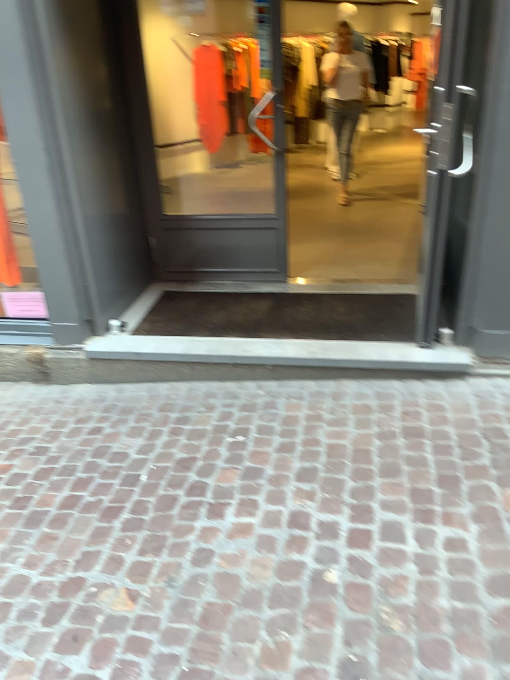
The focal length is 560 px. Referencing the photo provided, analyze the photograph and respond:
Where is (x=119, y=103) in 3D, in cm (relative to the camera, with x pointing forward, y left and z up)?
(353, 84, 144)

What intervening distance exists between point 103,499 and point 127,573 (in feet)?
1.41

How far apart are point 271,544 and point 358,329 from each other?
4.75 ft

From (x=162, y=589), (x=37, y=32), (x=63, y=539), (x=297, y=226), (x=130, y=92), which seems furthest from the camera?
(x=297, y=226)

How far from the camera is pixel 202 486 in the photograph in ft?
7.59

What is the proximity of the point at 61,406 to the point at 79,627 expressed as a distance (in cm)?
142

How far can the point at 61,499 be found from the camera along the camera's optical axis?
92.3 inches

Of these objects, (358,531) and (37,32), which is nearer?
(358,531)

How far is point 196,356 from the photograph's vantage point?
119 inches

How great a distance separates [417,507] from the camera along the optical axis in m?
2.07

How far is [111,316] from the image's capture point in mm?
3465

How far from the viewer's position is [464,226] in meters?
2.61

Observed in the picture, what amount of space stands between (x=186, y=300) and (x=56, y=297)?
84 centimetres

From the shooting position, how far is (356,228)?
15.8 ft

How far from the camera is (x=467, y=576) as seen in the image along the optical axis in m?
1.79

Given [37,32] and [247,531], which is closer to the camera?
[247,531]

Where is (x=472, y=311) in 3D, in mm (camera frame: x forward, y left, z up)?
(2748, -1070, 107)

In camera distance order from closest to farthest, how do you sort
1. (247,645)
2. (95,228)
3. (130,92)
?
(247,645)
(95,228)
(130,92)

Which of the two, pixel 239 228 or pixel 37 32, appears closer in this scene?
pixel 37 32

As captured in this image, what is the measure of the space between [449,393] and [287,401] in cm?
78

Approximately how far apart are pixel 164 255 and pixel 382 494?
242cm

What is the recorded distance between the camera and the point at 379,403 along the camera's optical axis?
8.84 feet

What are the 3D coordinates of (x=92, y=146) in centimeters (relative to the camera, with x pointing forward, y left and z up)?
(320, 92, 106)
